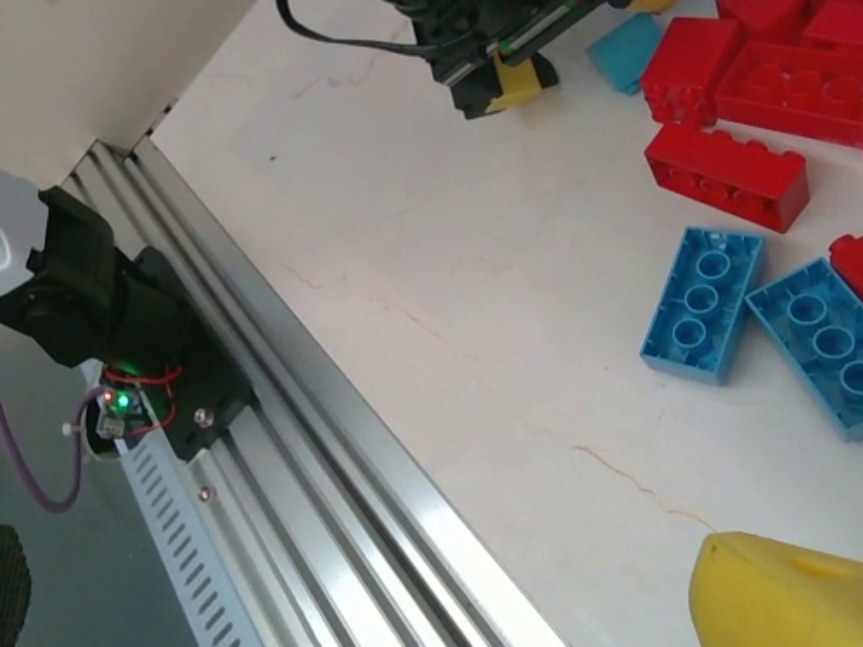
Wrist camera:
| end effector to the red lego near 758,185 axial | 21.0 cm |
| claw tip to the bright red rectangular plastic brick near 811,92 distance | 31.0 cm |
| the red lego near 758,185 sideways distance from gripper | right: 16.9 cm |
